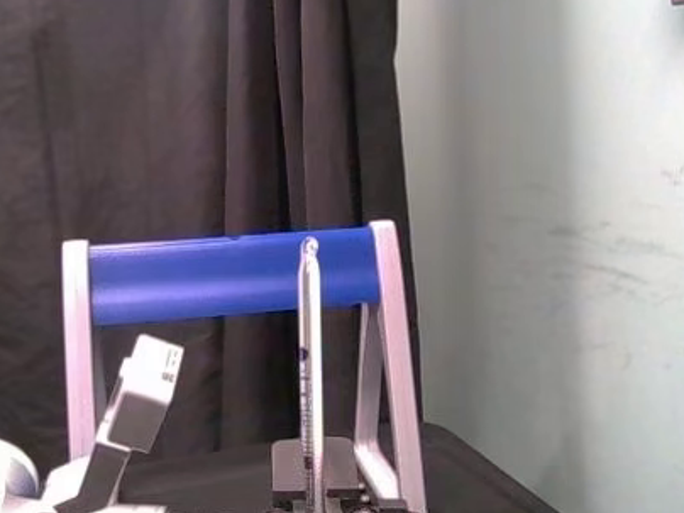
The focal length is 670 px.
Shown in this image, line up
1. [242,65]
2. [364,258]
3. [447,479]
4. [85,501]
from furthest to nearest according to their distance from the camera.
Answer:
1. [242,65]
2. [447,479]
3. [364,258]
4. [85,501]

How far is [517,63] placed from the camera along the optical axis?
1073 millimetres

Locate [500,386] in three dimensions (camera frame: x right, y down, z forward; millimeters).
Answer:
(277, 230, 1232)

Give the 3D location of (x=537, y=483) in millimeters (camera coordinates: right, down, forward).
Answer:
(320, 374, 1161)

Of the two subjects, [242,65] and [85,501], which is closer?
[85,501]

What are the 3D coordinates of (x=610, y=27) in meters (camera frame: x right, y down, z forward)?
(0.347, -0.298, 0.887)

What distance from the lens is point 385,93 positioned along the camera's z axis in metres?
0.958

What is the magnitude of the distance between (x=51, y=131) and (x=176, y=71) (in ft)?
0.853

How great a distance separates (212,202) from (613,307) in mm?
659

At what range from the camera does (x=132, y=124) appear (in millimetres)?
1179

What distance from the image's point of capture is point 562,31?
3.186 feet

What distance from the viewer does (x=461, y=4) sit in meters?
1.201

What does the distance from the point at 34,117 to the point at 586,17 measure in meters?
0.935

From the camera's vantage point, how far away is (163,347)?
32.5 cm

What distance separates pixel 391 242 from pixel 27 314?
0.883m

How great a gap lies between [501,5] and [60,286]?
0.925 meters

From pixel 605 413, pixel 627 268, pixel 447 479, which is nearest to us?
pixel 447 479

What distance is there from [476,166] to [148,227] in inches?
23.88

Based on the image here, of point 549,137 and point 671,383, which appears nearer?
point 671,383

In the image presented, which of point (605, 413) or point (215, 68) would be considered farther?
point (215, 68)

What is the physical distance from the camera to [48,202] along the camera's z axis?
1192 millimetres

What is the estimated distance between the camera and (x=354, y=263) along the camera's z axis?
61.6 cm

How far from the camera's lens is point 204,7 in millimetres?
1139
